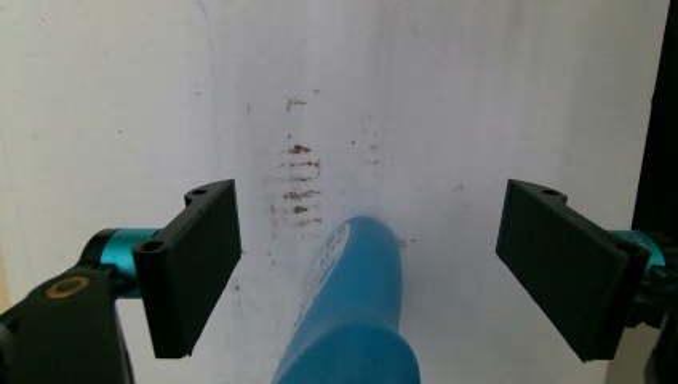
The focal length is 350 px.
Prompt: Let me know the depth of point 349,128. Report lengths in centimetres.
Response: Approx. 25.0 centimeters.

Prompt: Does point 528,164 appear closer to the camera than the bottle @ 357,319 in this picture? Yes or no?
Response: No.

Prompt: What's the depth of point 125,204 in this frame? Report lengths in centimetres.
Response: Approx. 27.7 centimeters.

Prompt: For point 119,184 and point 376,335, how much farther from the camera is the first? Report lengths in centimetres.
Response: Approx. 15.4 centimeters.

